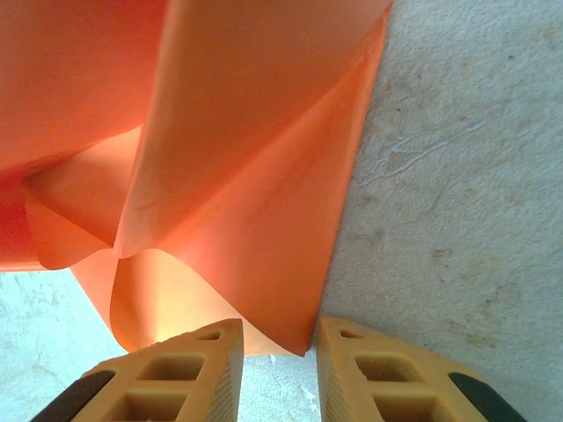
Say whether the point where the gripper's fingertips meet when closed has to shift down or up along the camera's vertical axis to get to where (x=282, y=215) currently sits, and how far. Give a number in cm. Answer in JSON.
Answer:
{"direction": "up", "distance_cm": 3.2}

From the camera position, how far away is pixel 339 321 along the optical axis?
8.7cm

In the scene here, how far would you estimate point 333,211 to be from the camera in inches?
3.27

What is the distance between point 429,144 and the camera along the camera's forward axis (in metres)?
0.073

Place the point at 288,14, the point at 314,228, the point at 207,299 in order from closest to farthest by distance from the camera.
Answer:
the point at 288,14
the point at 314,228
the point at 207,299

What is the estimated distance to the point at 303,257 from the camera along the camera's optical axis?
0.088 meters

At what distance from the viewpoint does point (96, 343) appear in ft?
0.463

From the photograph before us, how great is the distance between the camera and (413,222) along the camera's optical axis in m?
0.078

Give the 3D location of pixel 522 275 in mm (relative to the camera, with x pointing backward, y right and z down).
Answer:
(-70, 50, 14)

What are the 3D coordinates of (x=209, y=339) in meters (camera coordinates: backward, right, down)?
(-0.081, -0.016, 0.031)

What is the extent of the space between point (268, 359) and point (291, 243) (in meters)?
0.040

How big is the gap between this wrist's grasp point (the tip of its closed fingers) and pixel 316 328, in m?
0.009

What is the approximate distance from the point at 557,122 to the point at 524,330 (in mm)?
42

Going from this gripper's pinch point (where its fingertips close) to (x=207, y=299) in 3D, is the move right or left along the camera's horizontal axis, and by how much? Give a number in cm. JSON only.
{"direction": "left", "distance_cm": 2.3}

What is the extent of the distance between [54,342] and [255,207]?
131 mm

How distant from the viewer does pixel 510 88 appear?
65 millimetres

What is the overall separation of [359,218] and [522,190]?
3.3 cm

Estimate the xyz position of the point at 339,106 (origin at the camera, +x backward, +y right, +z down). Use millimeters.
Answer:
(-77, 13, -23)

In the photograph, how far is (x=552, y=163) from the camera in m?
0.064

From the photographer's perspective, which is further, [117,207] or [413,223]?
[117,207]

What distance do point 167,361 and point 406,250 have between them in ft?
0.190

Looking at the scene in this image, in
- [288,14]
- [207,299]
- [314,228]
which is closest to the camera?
[288,14]

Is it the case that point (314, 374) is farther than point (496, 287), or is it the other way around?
point (314, 374)

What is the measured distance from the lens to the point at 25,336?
166 mm

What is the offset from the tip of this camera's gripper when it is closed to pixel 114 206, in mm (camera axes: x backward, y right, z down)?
(-22, -56, -35)

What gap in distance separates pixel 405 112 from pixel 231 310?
7.2 cm
